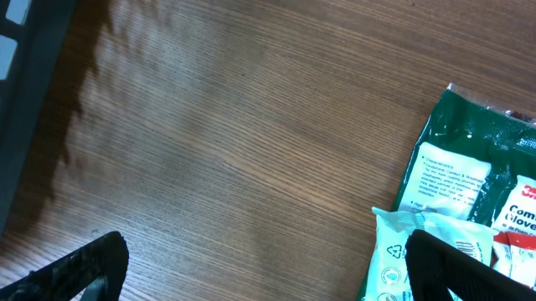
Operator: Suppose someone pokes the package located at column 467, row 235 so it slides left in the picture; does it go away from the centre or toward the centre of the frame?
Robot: toward the centre
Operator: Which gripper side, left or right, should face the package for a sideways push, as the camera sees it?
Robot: right
